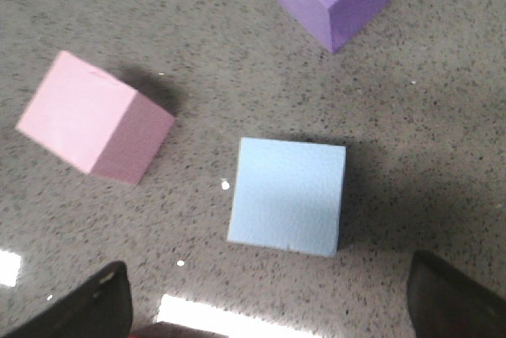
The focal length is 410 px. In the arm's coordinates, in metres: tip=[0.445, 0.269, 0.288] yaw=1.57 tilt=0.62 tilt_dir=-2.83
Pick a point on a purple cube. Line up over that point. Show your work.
Purple cube: pixel (332, 11)
Where the gripper would land: (331, 277)
Gap right in the image: about 0.015 m
Gap up in the image: about 0.152 m
Image right, in the arm's axes = (cos(yaw), sin(yaw)) = (cos(1.57), sin(1.57)) = (0.001, 1.000)
Image up, in the arm's axes = (-sin(yaw), cos(yaw)) = (-1.000, 0.001)
Move = gap right * image right + gap up * image up = 0.015 * (0.001, 1.000) + 0.152 * (-1.000, 0.001) = (-0.152, 0.015) m
Target = tip + move = (0.445, 0.269) + (-0.152, 0.015) = (0.293, 0.284) m
Distance to move = sqrt((-0.152)^2 + 0.015^2) = 0.153 m
Lined up already (within 0.02 m)? 0.153 >= 0.02, so no
